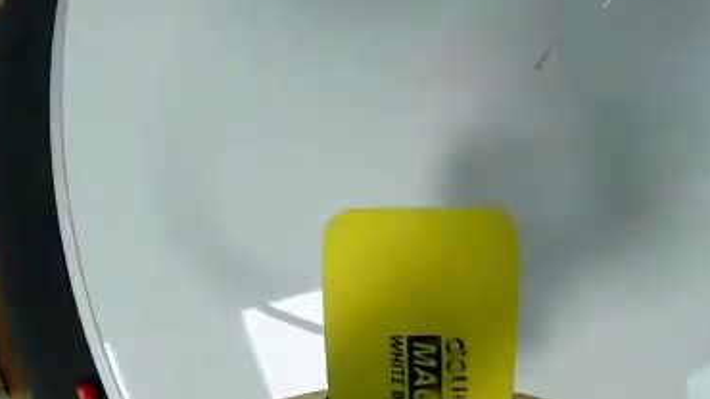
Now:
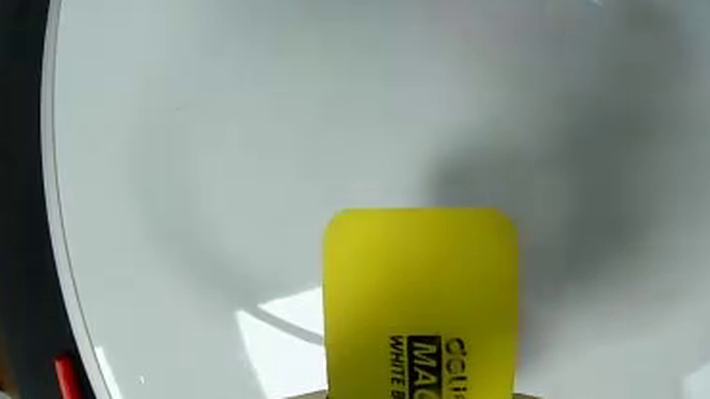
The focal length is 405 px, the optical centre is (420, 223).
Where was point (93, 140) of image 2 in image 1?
[101, 144]
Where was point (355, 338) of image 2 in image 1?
moved
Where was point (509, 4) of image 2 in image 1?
[515, 17]
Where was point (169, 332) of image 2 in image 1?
[178, 332]
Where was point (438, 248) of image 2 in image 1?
moved
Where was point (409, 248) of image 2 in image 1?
moved
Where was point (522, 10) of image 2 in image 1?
[528, 23]
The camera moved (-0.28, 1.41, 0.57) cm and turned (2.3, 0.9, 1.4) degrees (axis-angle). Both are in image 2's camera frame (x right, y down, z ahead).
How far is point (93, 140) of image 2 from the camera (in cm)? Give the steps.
In image 1: (101, 144)
Lens distortion: too large to triangulate
Depth by eye ~ 19.3 cm
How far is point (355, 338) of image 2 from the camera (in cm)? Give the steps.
In image 1: it moved, so can't triangulate
Depth by eye ~ 9.0 cm
